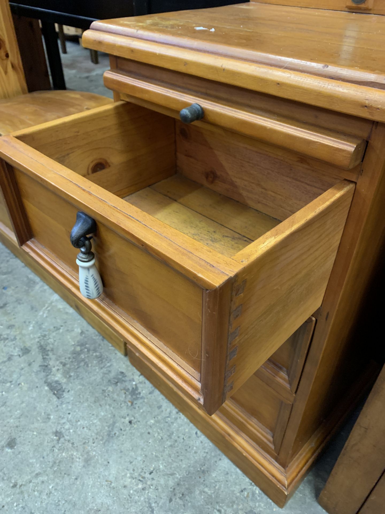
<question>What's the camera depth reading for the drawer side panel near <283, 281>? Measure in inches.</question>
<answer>24.3</answer>
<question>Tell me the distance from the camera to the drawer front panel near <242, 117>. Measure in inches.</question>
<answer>27.9</answer>
